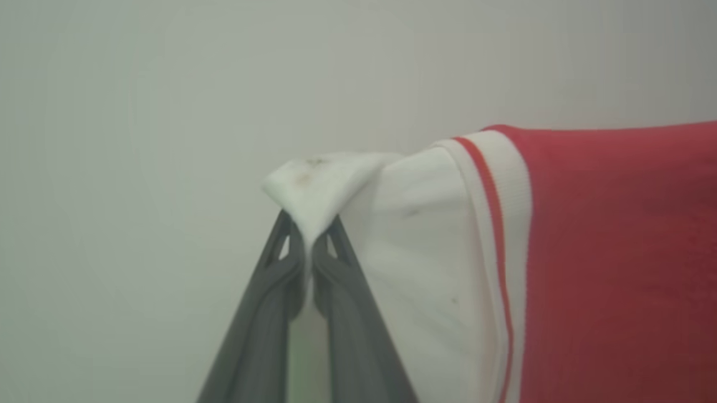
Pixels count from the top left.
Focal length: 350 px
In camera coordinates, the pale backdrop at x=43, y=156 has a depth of 0.232 meters.
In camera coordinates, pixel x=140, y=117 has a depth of 0.237 meters.
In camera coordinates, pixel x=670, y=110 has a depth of 0.279 meters.
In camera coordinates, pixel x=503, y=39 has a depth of 0.259 meters.
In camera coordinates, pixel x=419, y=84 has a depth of 0.257 meters.
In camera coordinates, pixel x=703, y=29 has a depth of 0.275 meters.
